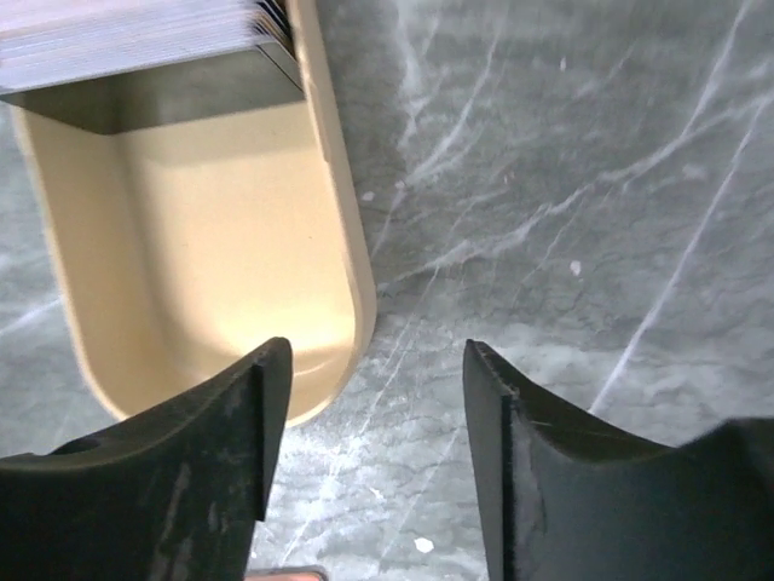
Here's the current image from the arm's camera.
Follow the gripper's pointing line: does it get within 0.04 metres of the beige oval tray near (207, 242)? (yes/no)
No

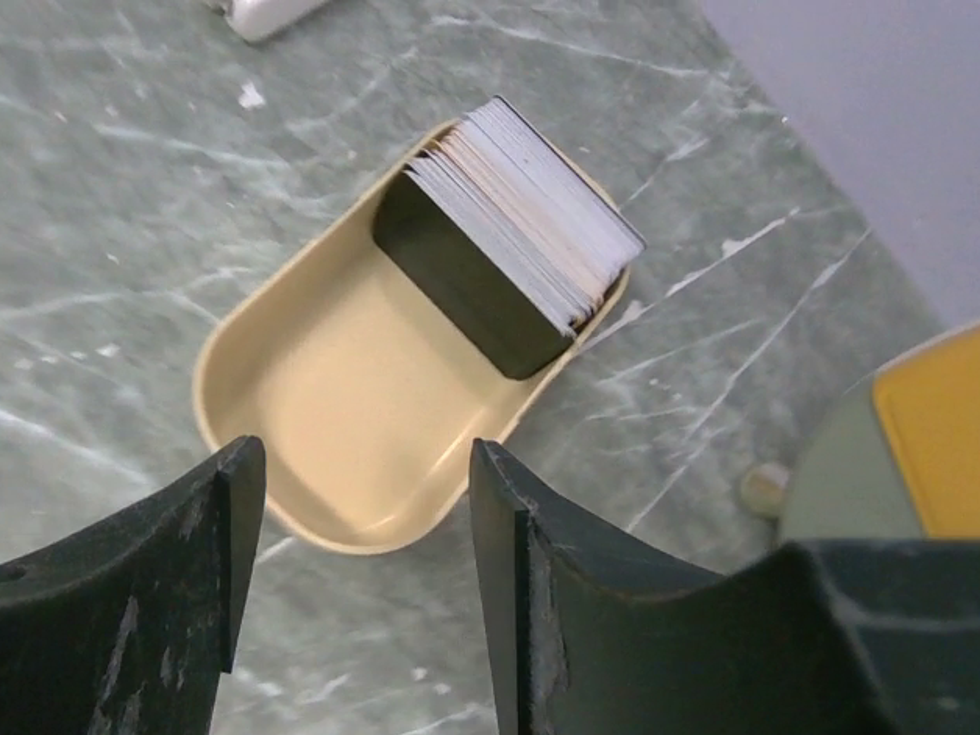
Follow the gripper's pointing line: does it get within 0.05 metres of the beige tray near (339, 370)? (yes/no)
No

